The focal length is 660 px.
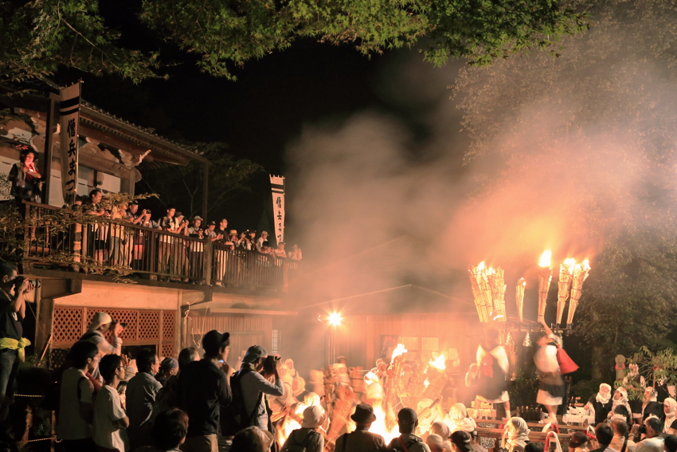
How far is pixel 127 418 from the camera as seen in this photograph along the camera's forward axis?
4.75 m

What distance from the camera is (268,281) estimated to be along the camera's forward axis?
18.0 meters

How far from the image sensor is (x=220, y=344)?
5.28 metres

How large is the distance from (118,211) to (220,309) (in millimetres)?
5516

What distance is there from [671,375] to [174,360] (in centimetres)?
909

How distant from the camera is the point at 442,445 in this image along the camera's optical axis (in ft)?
20.9

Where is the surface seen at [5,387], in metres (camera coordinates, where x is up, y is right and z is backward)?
(-1.58, -3.26, -6.48)

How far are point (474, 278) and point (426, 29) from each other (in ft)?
14.3

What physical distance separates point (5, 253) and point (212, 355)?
5992 mm

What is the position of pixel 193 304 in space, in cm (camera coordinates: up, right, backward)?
(-181, -336, -1528)

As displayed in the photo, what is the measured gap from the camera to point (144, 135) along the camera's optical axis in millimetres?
13966

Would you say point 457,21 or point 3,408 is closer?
point 3,408

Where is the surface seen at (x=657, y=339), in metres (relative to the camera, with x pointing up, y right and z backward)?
(-3.27, 9.23, -19.01)

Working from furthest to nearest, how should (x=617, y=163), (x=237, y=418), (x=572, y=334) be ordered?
(x=572, y=334)
(x=617, y=163)
(x=237, y=418)

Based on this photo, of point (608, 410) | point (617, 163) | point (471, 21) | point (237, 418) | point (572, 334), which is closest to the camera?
point (237, 418)

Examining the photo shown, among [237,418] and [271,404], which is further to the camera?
[271,404]

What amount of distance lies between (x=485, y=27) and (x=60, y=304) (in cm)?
852

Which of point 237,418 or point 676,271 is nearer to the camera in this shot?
point 237,418

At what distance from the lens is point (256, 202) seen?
28.8 m

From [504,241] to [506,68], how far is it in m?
5.25

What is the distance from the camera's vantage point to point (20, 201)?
10047 mm

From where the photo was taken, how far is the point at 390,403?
35.2 feet

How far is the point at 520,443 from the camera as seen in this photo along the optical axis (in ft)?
24.9
